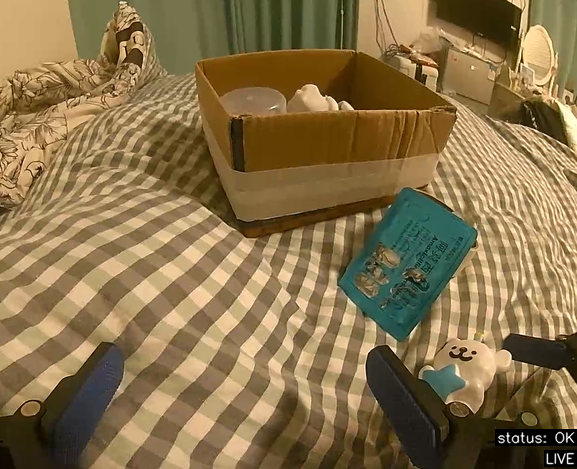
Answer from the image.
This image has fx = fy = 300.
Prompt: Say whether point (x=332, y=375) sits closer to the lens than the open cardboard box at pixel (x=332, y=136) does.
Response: Yes

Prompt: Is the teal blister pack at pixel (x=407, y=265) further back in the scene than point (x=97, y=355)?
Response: Yes

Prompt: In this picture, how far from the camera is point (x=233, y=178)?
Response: About 20.6 cm.

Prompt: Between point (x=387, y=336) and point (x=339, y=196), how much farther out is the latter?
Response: Depth difference is 5.4 cm.

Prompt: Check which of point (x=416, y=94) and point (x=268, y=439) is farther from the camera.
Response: Point (x=416, y=94), I'd say.

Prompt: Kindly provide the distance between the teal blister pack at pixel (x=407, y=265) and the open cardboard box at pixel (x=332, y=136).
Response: It comes to 10.5 cm.

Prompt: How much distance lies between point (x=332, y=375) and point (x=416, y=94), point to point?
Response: That's roughly 28.6 cm.

